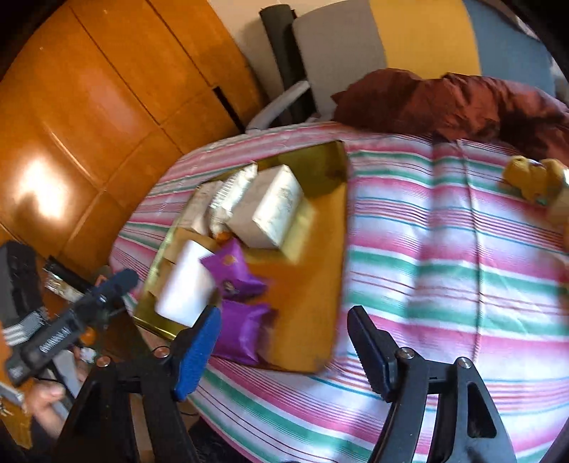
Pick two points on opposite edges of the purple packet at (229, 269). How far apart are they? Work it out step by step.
Actual size ~ 6.2 cm
Endpoints: (218, 251), (248, 298)
Size in the image = sqrt((248 - 218)**2 + (298 - 251)**2) = 56 px
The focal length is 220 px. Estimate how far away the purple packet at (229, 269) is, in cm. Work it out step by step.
Distance = focal length * actual size / size in the image = 220 * 6.2 / 56 = 24.4 cm
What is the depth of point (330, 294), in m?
0.207
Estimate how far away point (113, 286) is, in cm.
13.3
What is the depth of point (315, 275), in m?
0.225
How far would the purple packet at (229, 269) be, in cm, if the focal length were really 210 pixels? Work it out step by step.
Distance = focal length * actual size / size in the image = 210 * 6.2 / 56 = 23.2 cm
